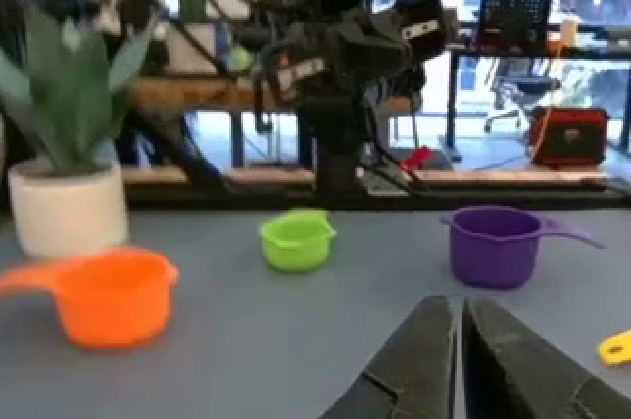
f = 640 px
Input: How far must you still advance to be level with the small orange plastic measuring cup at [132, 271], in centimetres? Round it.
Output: ~34cm.
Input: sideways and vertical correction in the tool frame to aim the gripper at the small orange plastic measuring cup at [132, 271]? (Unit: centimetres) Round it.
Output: 22cm left, then 15cm down.
